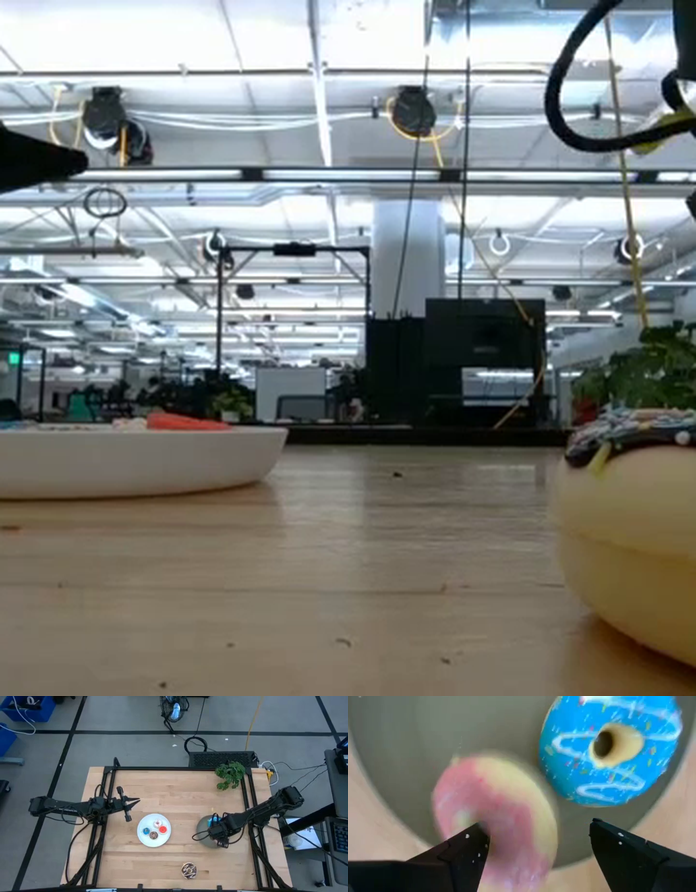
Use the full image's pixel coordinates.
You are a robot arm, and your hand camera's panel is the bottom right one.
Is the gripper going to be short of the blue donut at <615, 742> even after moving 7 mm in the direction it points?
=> yes
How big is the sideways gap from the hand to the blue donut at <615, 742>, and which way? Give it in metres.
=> Measured sideways from the fingers, the position of the blue donut at <615, 742> is 0.05 m right.
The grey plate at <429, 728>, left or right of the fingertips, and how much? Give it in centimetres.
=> With respect to the gripper tips, the lateral displacement of the grey plate at <429, 728> is 7 cm left.
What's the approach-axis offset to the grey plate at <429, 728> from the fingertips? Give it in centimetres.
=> In the gripper's forward direction, the gap from the tips to the grey plate at <429, 728> measures 2 cm.
